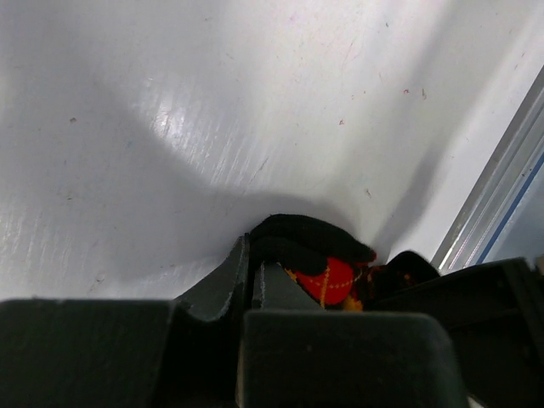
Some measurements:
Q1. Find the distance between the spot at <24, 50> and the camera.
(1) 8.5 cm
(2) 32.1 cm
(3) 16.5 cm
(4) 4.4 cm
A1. 1

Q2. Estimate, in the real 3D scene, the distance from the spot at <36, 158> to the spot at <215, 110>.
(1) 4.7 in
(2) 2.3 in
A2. 2

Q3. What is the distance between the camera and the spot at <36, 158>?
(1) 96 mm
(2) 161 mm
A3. 1

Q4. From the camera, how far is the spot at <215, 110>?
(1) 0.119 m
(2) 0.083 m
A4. 1

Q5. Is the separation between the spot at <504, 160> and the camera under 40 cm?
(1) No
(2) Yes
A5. 2

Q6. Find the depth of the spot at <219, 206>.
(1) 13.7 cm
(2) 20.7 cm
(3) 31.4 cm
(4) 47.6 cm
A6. 1

